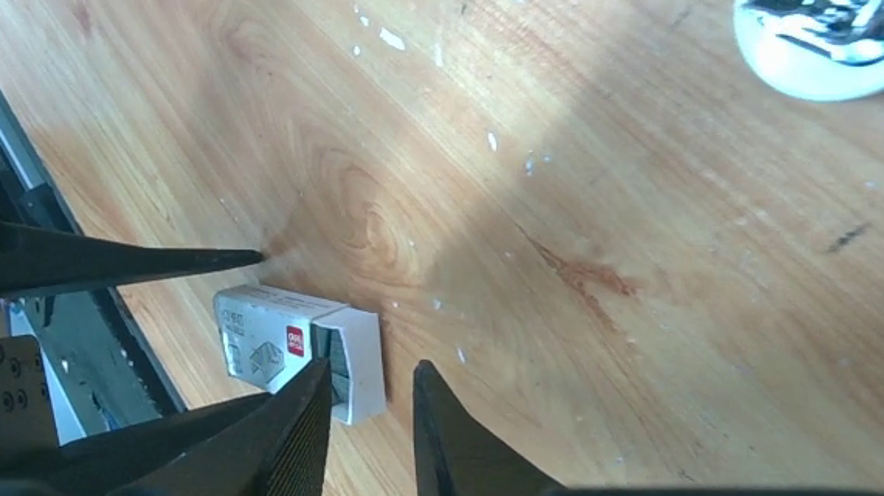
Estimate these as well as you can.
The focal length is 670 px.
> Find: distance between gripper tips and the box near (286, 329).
5.6 centimetres
